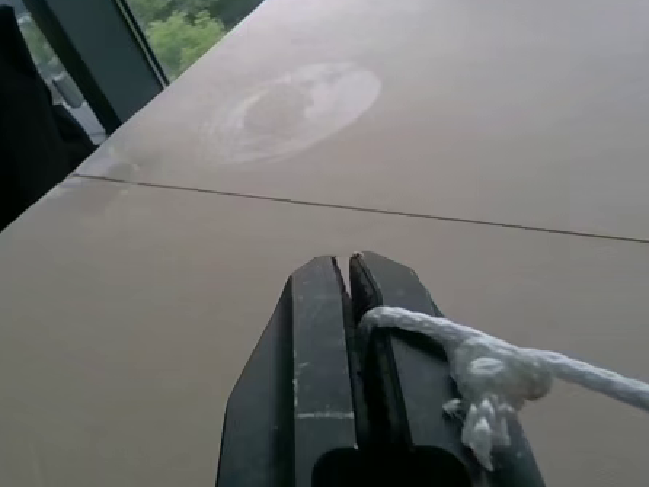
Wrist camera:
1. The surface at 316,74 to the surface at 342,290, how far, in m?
0.359 metres
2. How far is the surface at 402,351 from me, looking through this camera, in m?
0.067 metres
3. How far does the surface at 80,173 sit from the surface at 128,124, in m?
0.066 metres
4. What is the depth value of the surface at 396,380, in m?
0.064 metres
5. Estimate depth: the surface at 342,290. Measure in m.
0.083 metres
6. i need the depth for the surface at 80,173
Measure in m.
0.458 metres
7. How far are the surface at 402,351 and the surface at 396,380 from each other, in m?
0.004 metres
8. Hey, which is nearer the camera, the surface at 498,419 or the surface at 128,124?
the surface at 498,419
